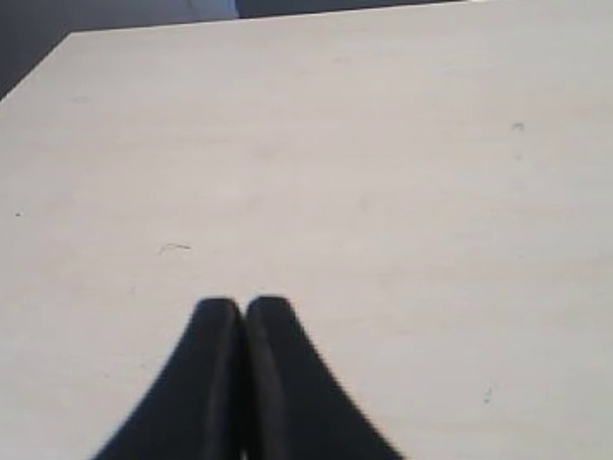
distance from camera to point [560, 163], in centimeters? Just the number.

48.5

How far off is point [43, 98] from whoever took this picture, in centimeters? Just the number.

67.2

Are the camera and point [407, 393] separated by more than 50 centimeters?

No.

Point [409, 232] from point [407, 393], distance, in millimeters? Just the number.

110

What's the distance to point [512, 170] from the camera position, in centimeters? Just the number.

48.5

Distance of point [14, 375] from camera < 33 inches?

Yes.

